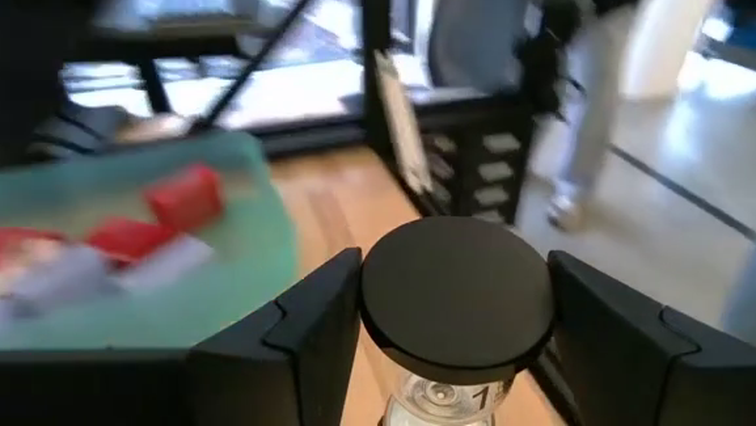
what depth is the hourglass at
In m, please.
0.092 m
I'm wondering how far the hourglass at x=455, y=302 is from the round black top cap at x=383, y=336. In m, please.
0.017 m
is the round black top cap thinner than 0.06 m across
Yes
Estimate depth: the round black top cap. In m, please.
0.087 m
